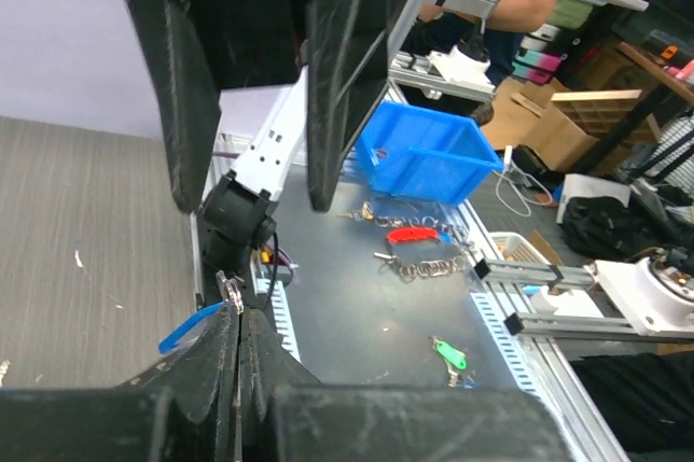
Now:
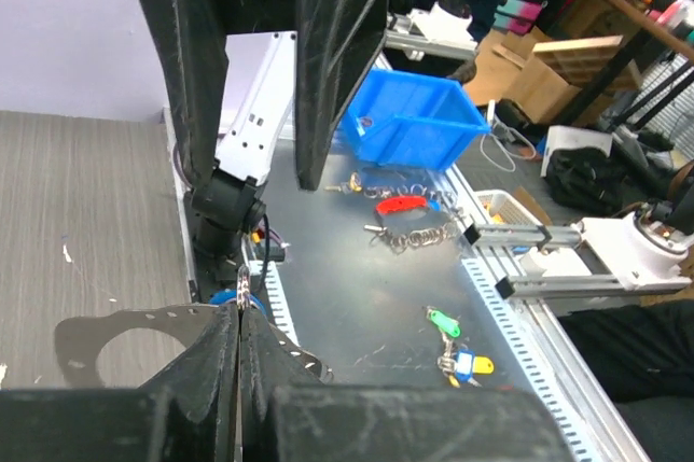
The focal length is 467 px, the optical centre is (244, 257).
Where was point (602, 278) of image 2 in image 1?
[615, 321]
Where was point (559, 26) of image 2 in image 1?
[578, 79]
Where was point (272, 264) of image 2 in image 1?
[279, 283]
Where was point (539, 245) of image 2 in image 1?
[550, 284]
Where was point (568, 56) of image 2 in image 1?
[586, 107]
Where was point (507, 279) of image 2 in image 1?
[516, 315]
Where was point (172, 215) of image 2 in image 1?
[185, 230]
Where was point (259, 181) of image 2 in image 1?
[272, 196]
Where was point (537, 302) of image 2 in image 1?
[546, 340]
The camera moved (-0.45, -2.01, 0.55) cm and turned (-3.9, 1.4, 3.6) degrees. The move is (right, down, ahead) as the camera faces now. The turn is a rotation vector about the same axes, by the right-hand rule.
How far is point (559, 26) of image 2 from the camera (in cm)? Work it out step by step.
Same point in image 1: (578, 79)
Lens distortion: small
Corrected for the turn = (578, 79) rotated by (3.9, -1.4, -3.6) degrees = (558, 24)
Shift in y = 24 - 26 = -2 px, too small to triangulate
Estimated depth ≈ 389.2 cm
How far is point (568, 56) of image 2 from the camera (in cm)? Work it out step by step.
Same point in image 1: (586, 107)
Lens distortion: small
Corrected for the turn = (586, 107) rotated by (3.9, -1.4, -3.6) degrees = (566, 53)
Shift in y = 53 - 56 = -3 px, too small to triangulate
Estimated depth ≈ 287.2 cm
